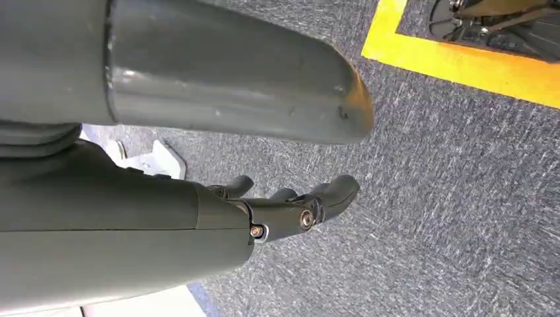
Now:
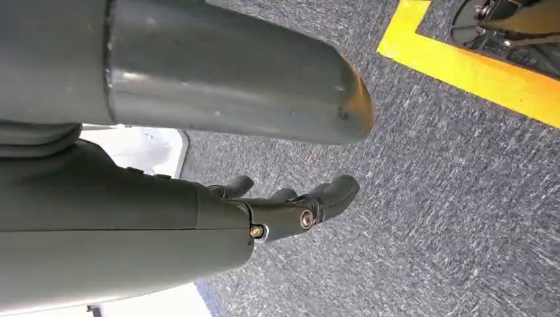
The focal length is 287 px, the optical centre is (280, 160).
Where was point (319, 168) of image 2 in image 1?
[318, 176]
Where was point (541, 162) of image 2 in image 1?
[535, 140]
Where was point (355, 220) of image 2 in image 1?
[360, 223]
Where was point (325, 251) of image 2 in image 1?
[333, 259]
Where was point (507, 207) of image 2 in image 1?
[510, 189]
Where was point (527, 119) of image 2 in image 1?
[516, 100]
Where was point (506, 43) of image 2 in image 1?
[484, 30]
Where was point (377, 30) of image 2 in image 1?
[359, 35]
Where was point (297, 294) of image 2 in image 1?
[310, 308]
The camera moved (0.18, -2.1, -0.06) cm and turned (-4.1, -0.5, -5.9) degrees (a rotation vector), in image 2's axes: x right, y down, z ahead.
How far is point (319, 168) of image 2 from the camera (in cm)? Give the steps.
Same point in image 1: (318, 176)
Lens distortion: small
With the camera's turn undone = (318, 176) rotated by (4.1, 0.5, 5.9) degrees = (320, 159)
Disparity in y = 159 - 168 = -9 px, too small to triangulate
Depth ≈ 65.8 cm
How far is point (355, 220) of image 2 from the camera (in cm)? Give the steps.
Same point in image 1: (360, 223)
Lens distortion: small
With the camera's turn undone = (360, 223) rotated by (4.1, 0.5, 5.9) degrees = (356, 210)
Disparity in y = 210 - 220 = -10 px
Pixels from centre = 210 - 160 = 50 px
Depth = (focal length × move down - pixels from centre × move ahead) / disparity = (287 × (-2.1) - 50 × (-0.06)) / (-10) = (-602.7 - (-3)) / (-10) = -599.7 / (-10) = 60.0 cm
